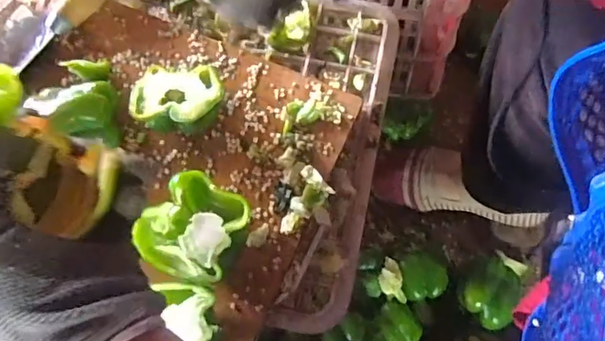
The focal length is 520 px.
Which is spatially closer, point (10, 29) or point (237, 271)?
point (237, 271)

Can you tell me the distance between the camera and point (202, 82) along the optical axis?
0.460m

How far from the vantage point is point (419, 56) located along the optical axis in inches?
26.71

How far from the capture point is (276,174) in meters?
0.468

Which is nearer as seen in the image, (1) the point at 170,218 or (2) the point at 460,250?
(1) the point at 170,218

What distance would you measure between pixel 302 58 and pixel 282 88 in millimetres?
49

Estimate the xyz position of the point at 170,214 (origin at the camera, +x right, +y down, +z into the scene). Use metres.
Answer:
(-0.105, 0.035, 0.417)

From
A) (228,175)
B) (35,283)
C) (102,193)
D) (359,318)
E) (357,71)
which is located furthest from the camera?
(359,318)

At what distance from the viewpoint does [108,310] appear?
23.1 centimetres

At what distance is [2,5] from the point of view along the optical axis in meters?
0.527

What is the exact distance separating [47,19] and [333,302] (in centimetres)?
37.6

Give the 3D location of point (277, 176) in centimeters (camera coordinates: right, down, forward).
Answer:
(-2.3, 0.5, 46.8)

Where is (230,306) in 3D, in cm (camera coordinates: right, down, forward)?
(-6.0, 11.4, 43.8)

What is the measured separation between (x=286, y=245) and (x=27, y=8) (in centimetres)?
35.0

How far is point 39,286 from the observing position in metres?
0.222

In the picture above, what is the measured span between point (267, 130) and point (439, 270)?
327 millimetres

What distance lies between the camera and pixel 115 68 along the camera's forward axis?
0.505 metres

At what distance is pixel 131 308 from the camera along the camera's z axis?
9.42 inches

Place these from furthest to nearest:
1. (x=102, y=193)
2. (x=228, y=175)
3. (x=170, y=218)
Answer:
(x=228, y=175) → (x=170, y=218) → (x=102, y=193)

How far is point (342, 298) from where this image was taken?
1.510 ft

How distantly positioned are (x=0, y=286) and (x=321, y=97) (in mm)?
328

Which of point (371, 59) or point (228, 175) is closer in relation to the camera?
point (228, 175)

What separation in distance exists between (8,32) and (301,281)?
371mm
